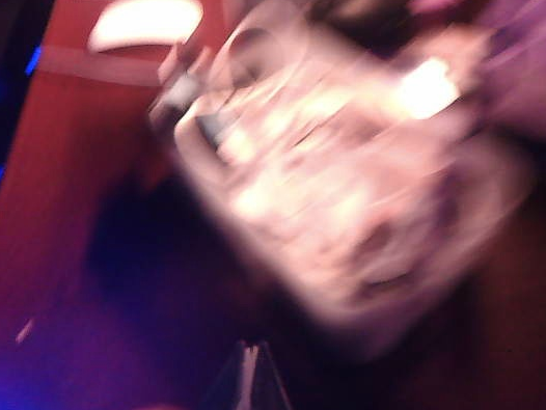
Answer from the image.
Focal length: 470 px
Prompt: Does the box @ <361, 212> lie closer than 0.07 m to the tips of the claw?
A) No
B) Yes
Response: A

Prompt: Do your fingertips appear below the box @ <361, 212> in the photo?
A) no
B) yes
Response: B

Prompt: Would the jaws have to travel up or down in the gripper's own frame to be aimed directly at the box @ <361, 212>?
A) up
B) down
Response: B

